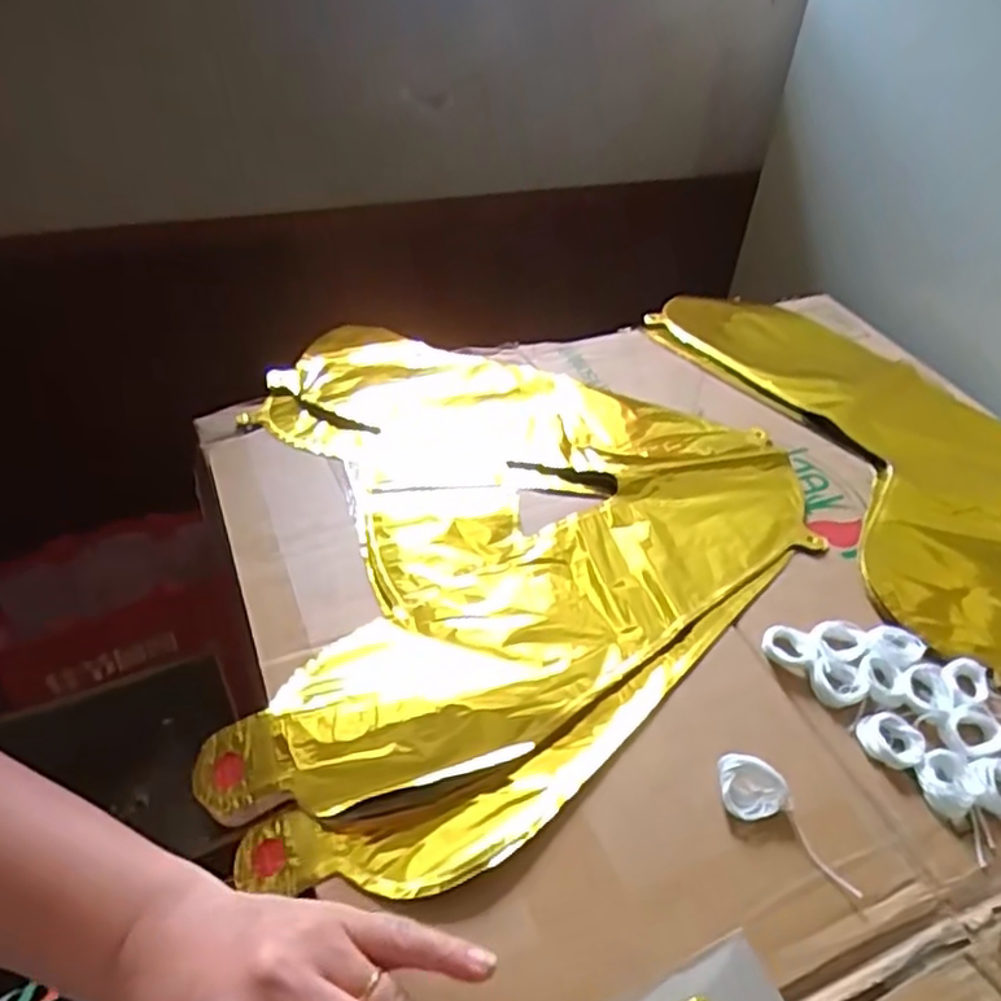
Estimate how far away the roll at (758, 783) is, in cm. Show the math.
Endpoints: (719, 787), (788, 787)
Actual size: about 3.2 cm
Apparent size = 788 - 719 = 69 px
Focal length: about 810 px
Depth = focal length * actual size / apparent size = 810 * 3.2 / 69 = 37.6 cm
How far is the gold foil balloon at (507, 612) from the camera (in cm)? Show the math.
Endpoints: (235, 880), (784, 454)
Actual size: about 44.2 cm
Apparent size = sqrt((784 - 235)^2 + (880 - 454)^2) = 695 px
Depth = focal length * actual size / apparent size = 810 * 44.2 / 695 = 51.5 cm
